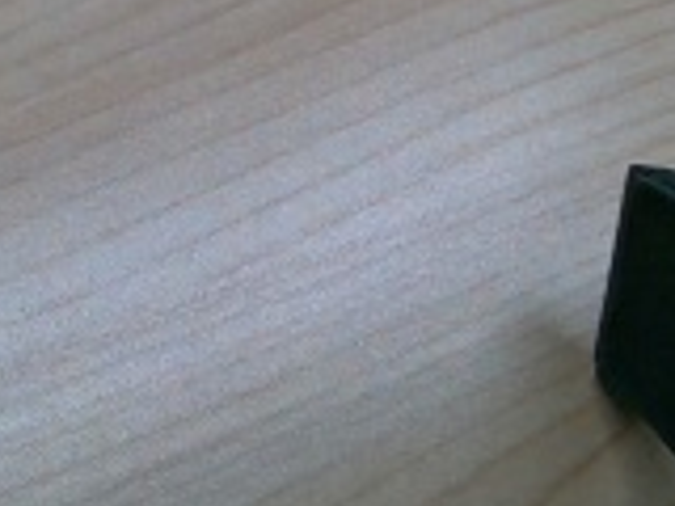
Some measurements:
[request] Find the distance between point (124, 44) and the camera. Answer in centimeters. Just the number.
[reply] 11.5
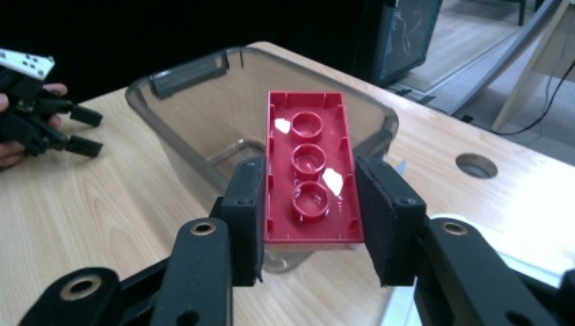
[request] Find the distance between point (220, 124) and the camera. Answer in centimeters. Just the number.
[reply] 40.0
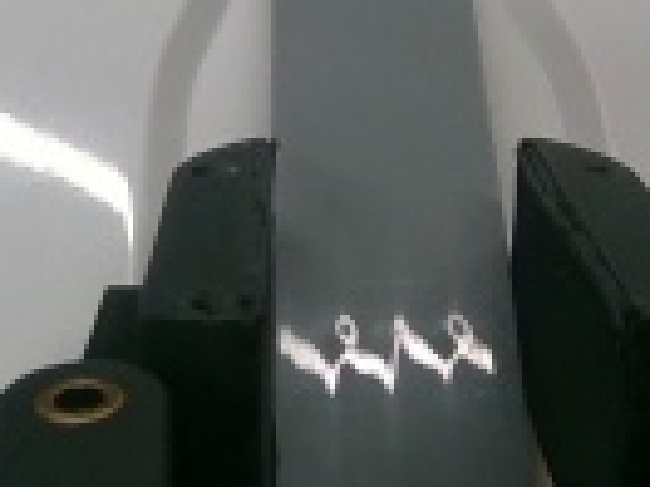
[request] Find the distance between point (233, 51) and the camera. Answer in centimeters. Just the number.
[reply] 15.0
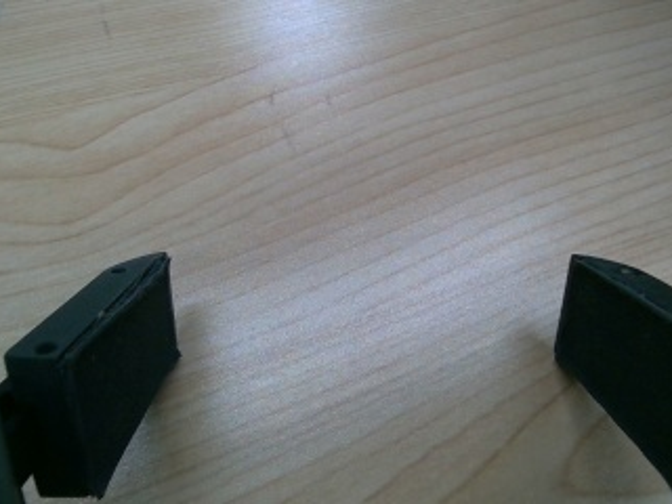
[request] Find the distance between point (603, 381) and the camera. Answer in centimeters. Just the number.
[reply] 7.5
